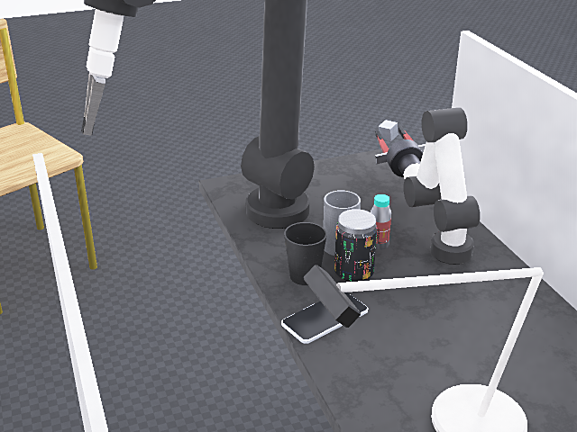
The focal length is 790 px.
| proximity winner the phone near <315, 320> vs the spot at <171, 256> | the phone near <315, 320> |
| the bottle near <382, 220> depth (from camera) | 5.2 feet |
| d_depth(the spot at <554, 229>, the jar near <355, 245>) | 0.8 feet |
